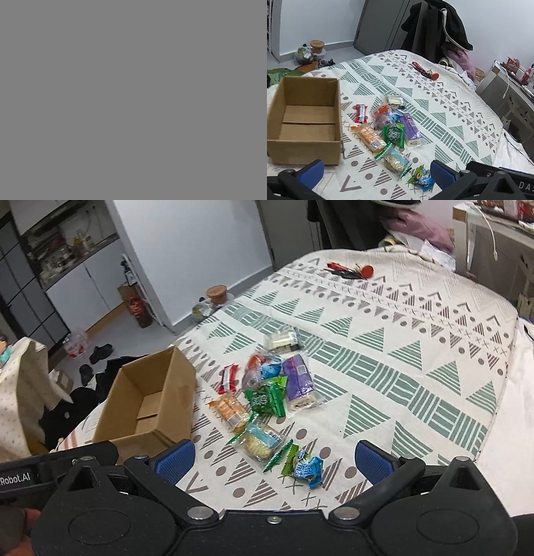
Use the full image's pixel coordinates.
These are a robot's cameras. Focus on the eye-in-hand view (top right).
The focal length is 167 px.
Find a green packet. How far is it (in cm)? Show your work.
Pixel: (394, 134)
Opposite edges: (381, 135), (405, 135)
Span in the image = 405 - 381 = 24 px
Real span: about 5.8 cm
Depth = focal length * real span / span in the image = 167 * 5.8 / 24 = 40.4 cm
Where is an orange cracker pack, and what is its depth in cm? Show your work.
Pixel: (371, 138)
Opposite edges: (358, 125), (381, 150)
Span in the image = sqrt((381 - 358)^2 + (150 - 125)^2) = 34 px
Real span: about 8.4 cm
Depth = focal length * real span / span in the image = 167 * 8.4 / 34 = 41.3 cm
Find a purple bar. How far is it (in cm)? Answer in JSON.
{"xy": [412, 127], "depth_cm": 43.8}
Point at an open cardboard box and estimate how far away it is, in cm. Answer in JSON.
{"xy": [302, 148], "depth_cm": 26.8}
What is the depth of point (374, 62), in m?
0.682
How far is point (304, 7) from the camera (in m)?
1.011
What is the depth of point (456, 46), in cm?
86.8
